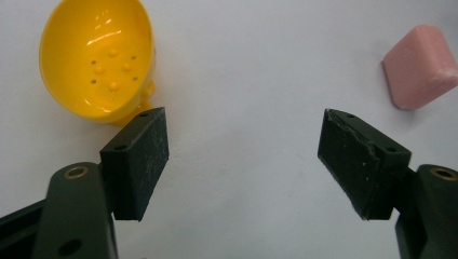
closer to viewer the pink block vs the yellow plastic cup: the yellow plastic cup
